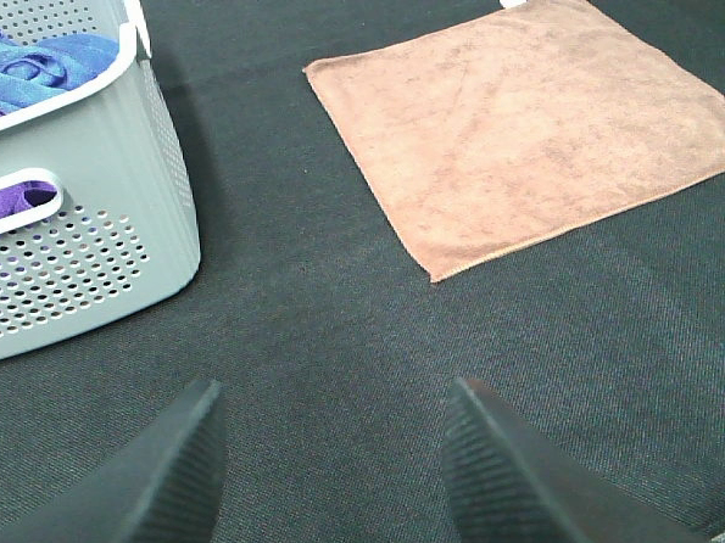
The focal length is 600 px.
left/right shift for the grey perforated basket located at (98, 255):
left 5.9 inches
tool tip to the grey perforated basket located at (98, 255) along axis:
10.7 inches
